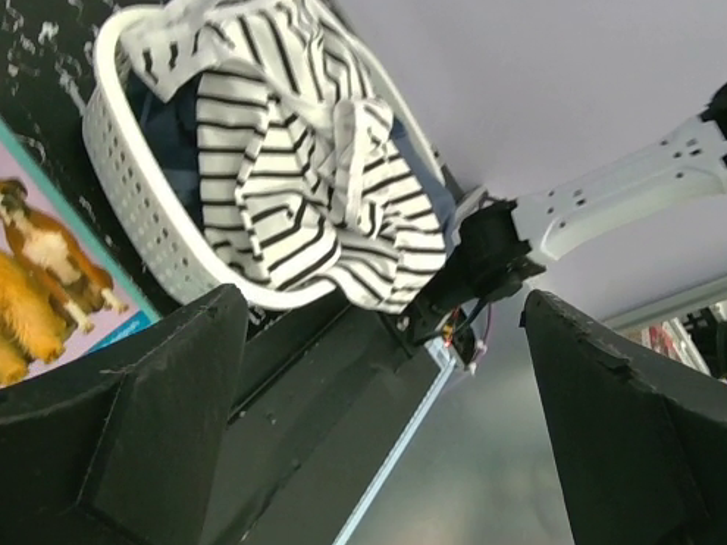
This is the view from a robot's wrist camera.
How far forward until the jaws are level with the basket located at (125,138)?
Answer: 175 mm
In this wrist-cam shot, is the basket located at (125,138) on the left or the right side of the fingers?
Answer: left
